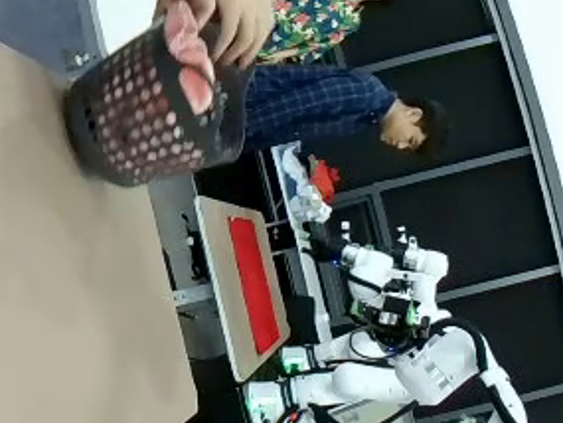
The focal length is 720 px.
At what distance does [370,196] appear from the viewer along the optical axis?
4.86 meters

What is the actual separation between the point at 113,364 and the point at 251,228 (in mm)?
1854

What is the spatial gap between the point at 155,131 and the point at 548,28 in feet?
13.63

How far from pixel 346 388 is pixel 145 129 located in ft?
4.59

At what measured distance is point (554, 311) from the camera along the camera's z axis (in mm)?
4651

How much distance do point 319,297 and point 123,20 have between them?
3.30 metres

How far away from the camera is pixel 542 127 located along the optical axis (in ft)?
14.83

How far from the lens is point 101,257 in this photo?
103.7 cm

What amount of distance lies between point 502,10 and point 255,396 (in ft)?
11.33

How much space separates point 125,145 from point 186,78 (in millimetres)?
141

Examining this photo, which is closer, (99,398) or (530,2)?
(99,398)

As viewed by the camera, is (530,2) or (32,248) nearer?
(32,248)

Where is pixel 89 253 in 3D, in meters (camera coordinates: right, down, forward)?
(-0.273, 0.059, 0.996)

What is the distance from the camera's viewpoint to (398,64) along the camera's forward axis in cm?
482.2

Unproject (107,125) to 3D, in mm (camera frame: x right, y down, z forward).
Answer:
(-245, -123, 992)

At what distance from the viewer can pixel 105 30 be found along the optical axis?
1.35 metres

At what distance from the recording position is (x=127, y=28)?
4.888 ft

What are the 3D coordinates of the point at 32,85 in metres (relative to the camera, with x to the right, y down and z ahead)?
(-0.341, -0.176, 0.941)

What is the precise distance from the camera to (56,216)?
0.91 m

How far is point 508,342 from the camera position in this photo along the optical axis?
470.2 cm
